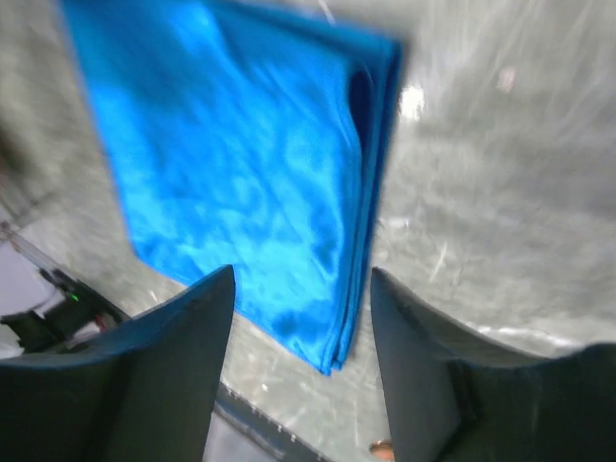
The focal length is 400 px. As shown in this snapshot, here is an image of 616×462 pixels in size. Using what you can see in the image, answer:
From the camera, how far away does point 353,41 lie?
15.8 cm

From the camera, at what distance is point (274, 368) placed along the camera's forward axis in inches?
15.57

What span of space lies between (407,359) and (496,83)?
4.18 inches

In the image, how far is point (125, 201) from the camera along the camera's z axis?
353mm

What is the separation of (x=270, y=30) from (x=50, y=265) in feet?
2.531

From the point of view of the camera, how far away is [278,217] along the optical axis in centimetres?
25.1

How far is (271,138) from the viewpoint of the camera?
21.6 cm

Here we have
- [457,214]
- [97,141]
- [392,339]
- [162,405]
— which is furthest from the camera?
[97,141]

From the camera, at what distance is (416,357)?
3.13 inches

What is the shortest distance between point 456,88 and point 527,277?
0.089 metres

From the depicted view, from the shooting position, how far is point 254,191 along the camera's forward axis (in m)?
0.252

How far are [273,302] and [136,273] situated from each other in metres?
0.250

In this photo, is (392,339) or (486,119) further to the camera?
(486,119)

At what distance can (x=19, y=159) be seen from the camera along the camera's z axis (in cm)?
51.3

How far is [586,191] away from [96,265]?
596 mm

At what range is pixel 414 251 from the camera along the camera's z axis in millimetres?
205

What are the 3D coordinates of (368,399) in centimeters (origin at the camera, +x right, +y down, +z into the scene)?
(4.8, 13.5, 31.8)

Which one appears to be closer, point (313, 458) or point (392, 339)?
point (392, 339)

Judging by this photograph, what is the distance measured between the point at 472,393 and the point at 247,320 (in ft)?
1.095

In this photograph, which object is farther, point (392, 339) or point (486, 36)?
point (486, 36)

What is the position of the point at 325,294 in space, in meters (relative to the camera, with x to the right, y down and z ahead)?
(0.012, 0.042, 0.264)

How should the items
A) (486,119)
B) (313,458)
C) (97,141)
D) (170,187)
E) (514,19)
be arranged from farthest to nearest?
(313,458) → (97,141) → (170,187) → (486,119) → (514,19)

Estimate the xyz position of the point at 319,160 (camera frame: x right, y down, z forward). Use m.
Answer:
(0.006, -0.036, 0.203)
